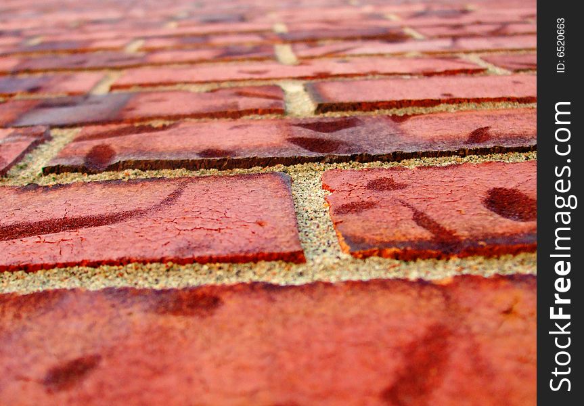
| object length the red brick at 297,139 (meters) | 0.188 |
